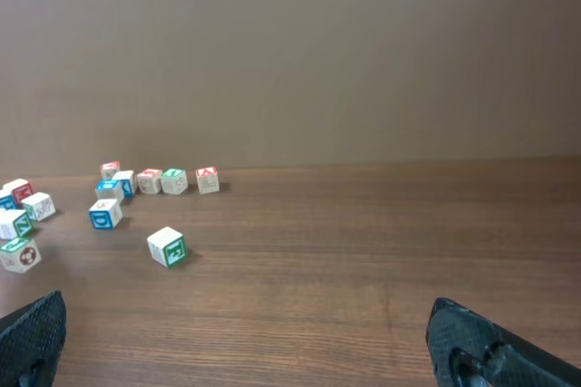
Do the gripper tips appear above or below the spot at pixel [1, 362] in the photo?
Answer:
The gripper tips appear above the spot at pixel [1, 362] in the photo.
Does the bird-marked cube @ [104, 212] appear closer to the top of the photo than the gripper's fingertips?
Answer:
Yep.
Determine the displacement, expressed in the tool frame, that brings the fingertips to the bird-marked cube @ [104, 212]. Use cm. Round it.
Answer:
The TCP reaches the bird-marked cube @ [104, 212] after a tool-frame translation of 19 centimetres left, 18 centimetres down and 36 centimetres forward.
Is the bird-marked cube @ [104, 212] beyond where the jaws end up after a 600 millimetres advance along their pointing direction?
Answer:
Nope
